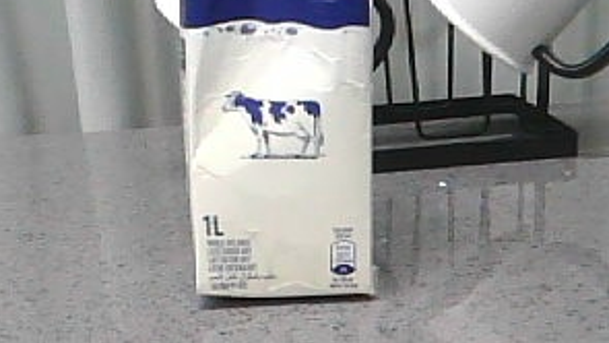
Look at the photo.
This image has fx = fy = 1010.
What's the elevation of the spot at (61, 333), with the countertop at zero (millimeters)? Approximately 0 mm
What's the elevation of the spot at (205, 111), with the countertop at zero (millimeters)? Approximately 83 mm
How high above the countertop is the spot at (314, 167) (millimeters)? Approximately 59 mm
